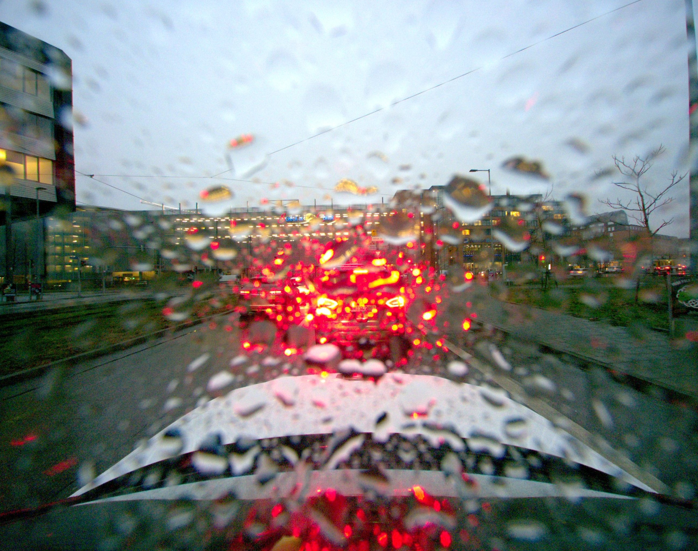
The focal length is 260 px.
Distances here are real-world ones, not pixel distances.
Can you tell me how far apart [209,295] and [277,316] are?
46.6ft

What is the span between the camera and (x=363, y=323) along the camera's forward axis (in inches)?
188

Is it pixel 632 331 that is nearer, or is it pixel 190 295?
pixel 632 331

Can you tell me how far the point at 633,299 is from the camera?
390 inches

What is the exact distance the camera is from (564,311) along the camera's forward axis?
8.09m

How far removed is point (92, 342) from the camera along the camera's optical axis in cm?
581

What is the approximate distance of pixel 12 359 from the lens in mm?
4628

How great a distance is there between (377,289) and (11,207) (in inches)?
1162

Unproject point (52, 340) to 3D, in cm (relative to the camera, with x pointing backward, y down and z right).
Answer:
(-600, 152, -693)

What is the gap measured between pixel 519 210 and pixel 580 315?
1009 centimetres

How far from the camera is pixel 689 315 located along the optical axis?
4.99m

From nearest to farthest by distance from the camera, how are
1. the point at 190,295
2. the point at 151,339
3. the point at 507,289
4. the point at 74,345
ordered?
1. the point at 74,345
2. the point at 151,339
3. the point at 507,289
4. the point at 190,295

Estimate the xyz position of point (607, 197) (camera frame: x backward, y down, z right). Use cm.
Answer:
(-933, -271, 906)

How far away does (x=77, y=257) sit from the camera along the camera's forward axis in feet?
75.1

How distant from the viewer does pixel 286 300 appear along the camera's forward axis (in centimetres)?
1004

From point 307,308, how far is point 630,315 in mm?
15333

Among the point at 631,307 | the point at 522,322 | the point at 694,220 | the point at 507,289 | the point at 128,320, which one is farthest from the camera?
the point at 507,289

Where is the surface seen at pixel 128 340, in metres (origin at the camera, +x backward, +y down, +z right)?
(-5.94, 1.49, -5.12)

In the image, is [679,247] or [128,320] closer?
[679,247]

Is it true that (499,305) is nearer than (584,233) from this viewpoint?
Yes

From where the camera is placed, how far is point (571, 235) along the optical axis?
14.3 meters

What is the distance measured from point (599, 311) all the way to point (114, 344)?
12603 millimetres

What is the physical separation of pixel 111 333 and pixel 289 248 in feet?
65.3
